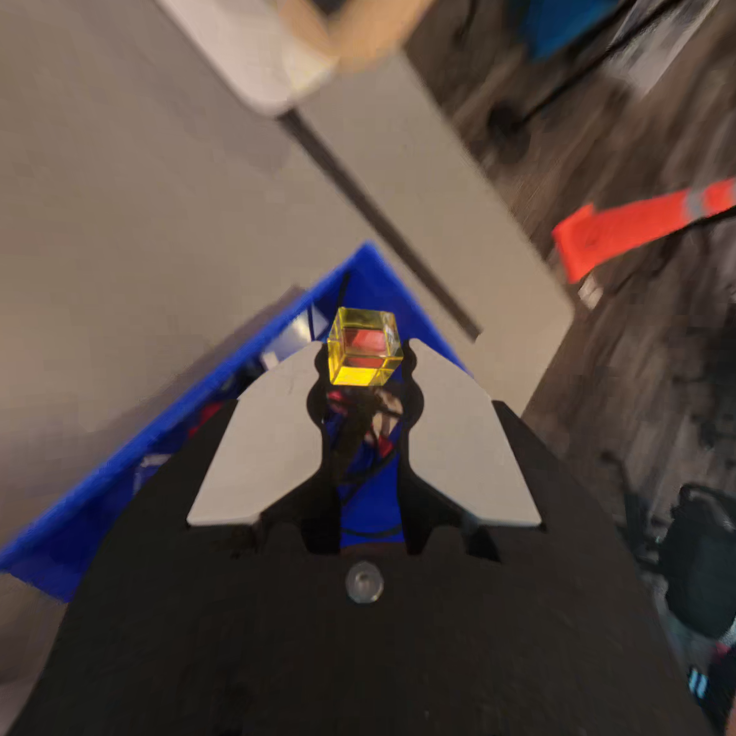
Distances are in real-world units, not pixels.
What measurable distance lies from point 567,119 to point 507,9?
536 millimetres

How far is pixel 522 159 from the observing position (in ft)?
4.584

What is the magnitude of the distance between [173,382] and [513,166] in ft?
5.427

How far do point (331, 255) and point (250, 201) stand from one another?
0.278 feet

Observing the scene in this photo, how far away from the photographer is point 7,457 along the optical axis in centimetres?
21.2

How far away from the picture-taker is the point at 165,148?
25.0 centimetres

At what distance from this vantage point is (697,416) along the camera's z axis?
2.173 m

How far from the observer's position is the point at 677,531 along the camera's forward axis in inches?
50.40

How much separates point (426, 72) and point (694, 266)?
92.39 inches

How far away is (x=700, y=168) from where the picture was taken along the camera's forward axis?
219.0 cm

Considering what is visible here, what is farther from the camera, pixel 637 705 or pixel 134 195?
pixel 134 195

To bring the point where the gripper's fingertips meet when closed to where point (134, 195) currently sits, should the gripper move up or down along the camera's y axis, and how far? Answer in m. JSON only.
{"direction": "up", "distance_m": 0.125}

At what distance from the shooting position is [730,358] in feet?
7.578

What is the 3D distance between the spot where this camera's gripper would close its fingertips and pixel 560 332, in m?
0.447

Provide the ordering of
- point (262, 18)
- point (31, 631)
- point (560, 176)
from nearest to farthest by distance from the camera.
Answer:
point (31, 631), point (262, 18), point (560, 176)

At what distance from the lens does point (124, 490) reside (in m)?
0.242

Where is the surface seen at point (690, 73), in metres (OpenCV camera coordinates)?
(2.212, -2.018, 2.115)

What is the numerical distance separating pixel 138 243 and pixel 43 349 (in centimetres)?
10.1

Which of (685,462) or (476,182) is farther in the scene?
(685,462)

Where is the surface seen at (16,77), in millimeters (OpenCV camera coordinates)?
(-242, -199, 212)

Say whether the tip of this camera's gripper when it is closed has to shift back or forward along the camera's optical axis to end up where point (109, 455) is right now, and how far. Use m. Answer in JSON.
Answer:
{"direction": "forward", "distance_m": 0.092}

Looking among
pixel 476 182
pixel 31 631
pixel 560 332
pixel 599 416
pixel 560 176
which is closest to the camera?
pixel 31 631

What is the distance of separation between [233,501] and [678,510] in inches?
75.40

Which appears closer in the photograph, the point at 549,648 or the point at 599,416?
the point at 549,648

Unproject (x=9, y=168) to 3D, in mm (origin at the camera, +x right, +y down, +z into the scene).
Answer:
(-245, -137, 211)

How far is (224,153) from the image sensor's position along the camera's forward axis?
27.0 cm

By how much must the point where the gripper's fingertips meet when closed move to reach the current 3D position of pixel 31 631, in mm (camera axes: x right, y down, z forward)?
(-238, 196, 75)
